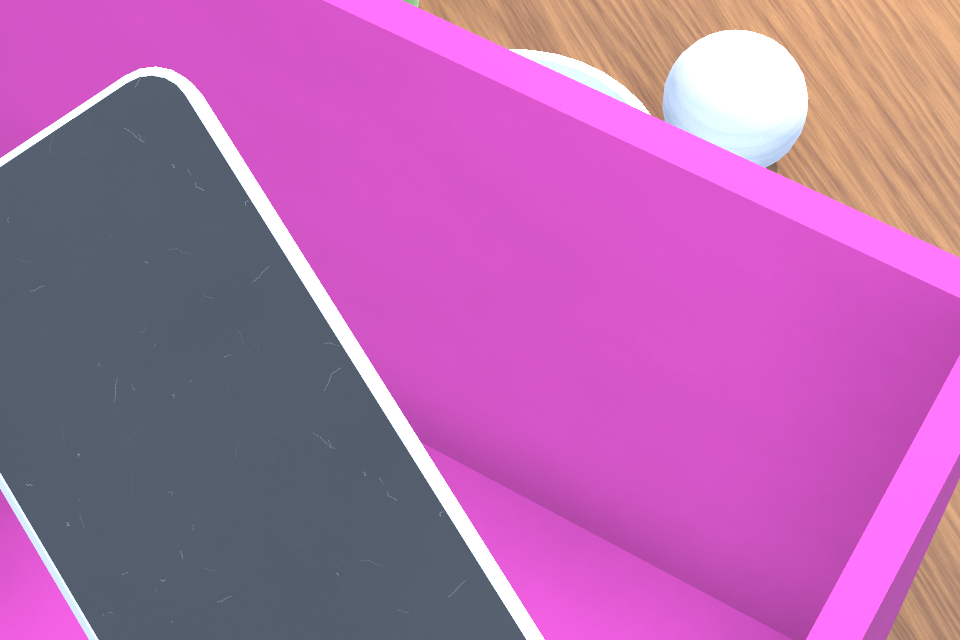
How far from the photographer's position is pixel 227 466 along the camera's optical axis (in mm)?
345

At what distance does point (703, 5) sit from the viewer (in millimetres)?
582

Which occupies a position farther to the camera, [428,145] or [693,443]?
[693,443]

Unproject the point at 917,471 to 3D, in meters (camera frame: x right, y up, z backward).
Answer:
(0.070, -0.024, -0.313)

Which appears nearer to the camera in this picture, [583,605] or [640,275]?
[640,275]

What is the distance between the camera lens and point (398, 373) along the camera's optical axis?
0.477 metres

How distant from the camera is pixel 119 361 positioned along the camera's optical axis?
0.349m

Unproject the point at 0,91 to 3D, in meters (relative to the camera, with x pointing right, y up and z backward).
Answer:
(-0.116, 0.055, -0.474)

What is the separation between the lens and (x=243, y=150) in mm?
429

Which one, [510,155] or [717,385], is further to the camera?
[717,385]

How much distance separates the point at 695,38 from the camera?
57.6cm

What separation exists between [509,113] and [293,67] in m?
0.053

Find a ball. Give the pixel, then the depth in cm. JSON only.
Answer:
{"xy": [738, 95], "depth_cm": 51.9}

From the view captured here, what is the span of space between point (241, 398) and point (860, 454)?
0.125 metres

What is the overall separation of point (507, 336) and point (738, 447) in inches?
2.23

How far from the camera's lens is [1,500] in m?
0.496

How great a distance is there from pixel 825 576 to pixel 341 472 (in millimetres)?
143

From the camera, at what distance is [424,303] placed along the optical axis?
1.442ft
